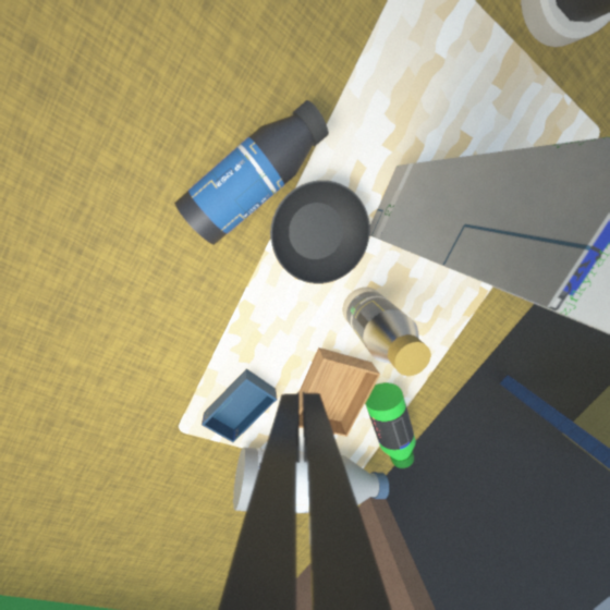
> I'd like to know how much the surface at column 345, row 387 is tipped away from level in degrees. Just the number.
0
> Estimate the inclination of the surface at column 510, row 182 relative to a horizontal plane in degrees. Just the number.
90
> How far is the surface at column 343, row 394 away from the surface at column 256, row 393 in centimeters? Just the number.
10.5
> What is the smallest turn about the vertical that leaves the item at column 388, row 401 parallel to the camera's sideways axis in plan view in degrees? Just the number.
70
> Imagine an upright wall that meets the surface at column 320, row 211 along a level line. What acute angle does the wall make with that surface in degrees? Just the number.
90
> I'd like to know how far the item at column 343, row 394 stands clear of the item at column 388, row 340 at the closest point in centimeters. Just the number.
3.6
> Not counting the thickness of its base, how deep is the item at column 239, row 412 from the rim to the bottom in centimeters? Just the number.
1.9
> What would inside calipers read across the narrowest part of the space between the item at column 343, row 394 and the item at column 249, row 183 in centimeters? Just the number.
15.6
